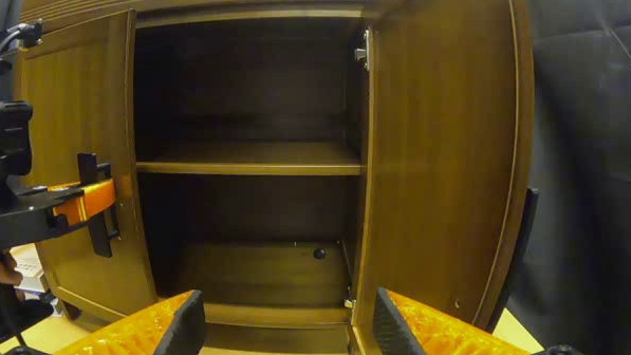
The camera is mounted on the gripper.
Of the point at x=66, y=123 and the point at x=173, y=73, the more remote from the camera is the point at x=173, y=73.
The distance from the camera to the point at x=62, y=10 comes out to 0.327 m.
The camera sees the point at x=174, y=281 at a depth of 0.585 m.
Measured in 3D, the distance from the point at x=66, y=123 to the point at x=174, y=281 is 0.402 m.
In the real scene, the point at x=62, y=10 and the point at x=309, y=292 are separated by 0.673 m, point to point.
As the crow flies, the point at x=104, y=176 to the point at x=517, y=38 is 0.383 m.
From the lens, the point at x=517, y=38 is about 0.107 m away.
